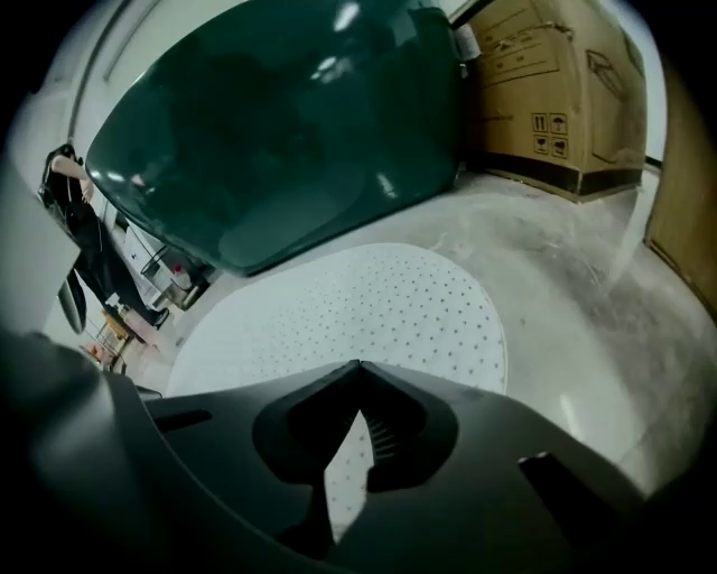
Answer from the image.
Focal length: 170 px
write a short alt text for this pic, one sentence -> A fisheye view past a dark gripper shows a white dotted surface, a big glossy green curved object and cardboard packaging.
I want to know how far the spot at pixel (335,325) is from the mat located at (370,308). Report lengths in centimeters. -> About 5.1 centimeters apart.
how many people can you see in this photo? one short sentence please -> There is one person in view.
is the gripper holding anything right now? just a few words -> no, nothing between the jaws
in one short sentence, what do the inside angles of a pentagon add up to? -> The interior angles of a pentagon add up to 540 degrees.
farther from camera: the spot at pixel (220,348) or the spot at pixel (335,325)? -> The spot at pixel (220,348) is farther.
